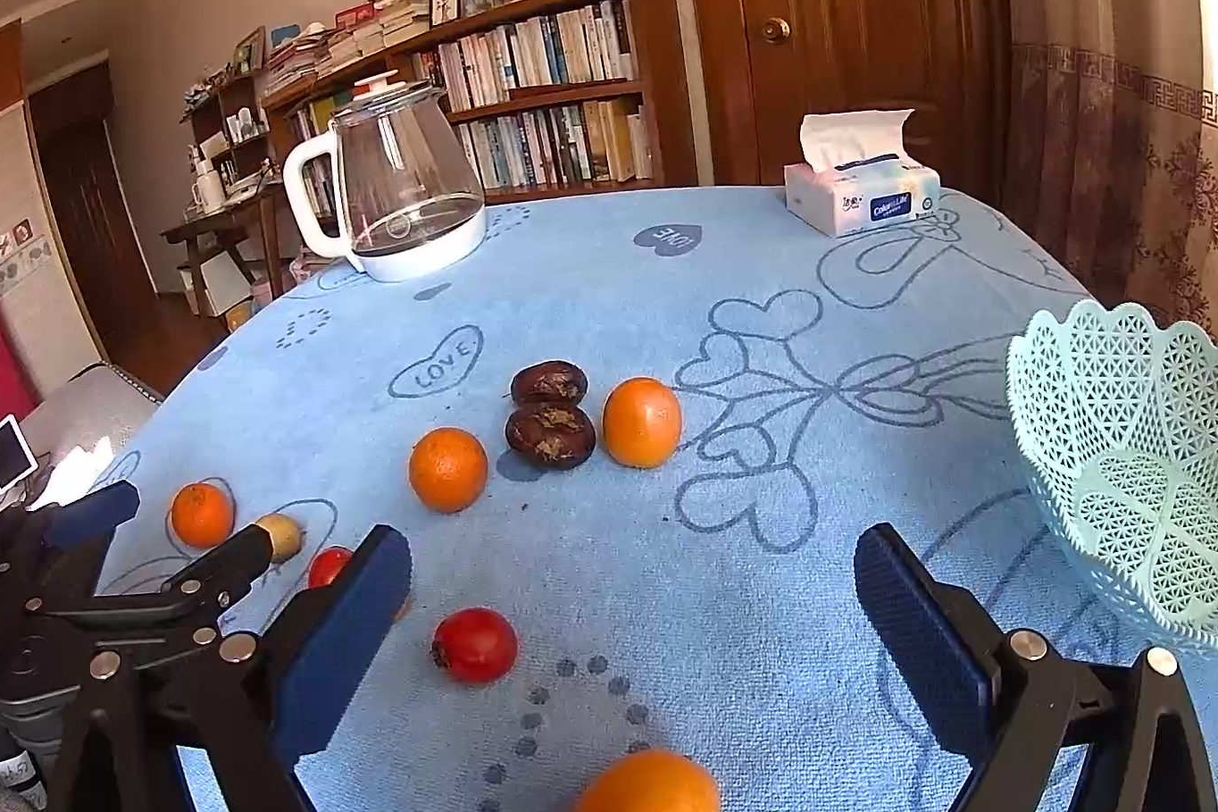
[request] How wide is the orange at (446, 462), so I know how far to open the claw?
[reply] about 3.7 centimeters
[request] What is the distance between the camera and the tissue box at (883, 192)?
[reply] about 43.1 centimeters
[request] Which of the tomato at (477, 643) or the orange at (446, 462) is the shorter distance from the camera?
[reply] the tomato
